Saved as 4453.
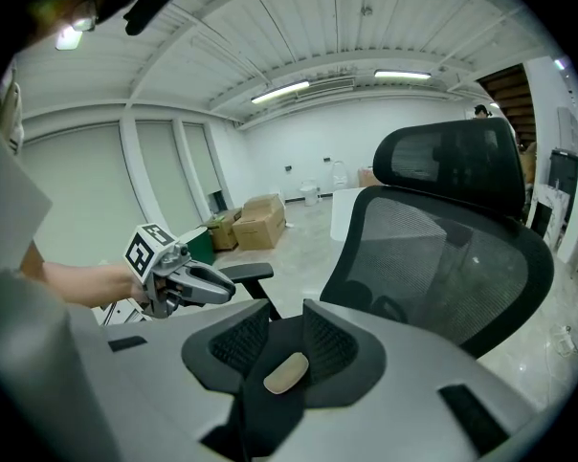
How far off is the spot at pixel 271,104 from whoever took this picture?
about 10.3 feet

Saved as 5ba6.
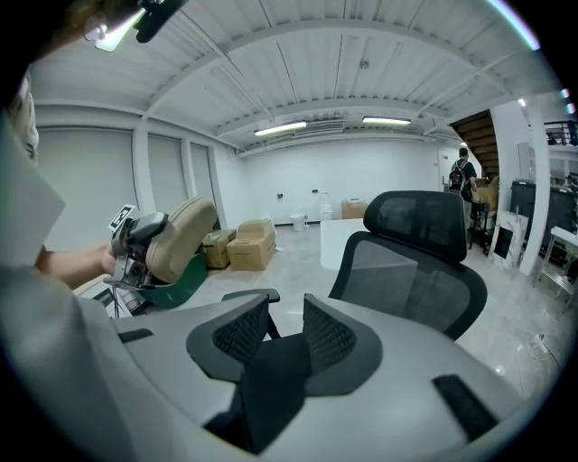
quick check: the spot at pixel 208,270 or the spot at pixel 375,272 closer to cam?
the spot at pixel 375,272

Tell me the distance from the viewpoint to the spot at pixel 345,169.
about 12.2 feet

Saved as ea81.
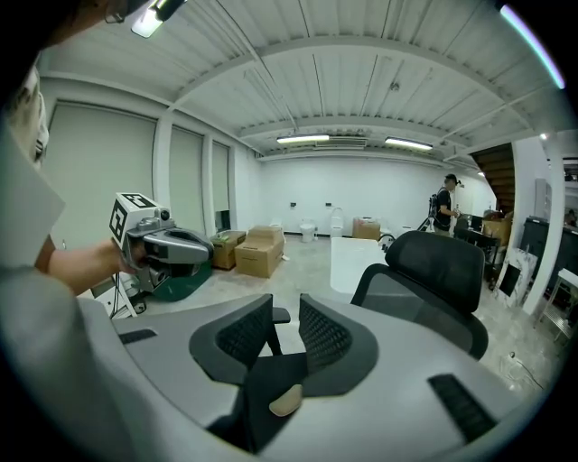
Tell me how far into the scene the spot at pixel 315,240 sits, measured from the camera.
about 13.2 feet

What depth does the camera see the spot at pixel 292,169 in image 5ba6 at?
about 13.1 feet

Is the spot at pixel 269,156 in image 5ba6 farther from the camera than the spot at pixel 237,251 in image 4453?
yes

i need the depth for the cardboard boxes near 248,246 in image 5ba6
about 6.5 feet

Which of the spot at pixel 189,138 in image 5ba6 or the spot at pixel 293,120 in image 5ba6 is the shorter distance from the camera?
the spot at pixel 189,138 in image 5ba6

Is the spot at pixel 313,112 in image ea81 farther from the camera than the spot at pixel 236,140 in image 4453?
no

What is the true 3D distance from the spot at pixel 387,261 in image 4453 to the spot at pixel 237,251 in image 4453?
about 7.1 feet

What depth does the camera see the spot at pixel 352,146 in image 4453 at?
about 10.8 feet

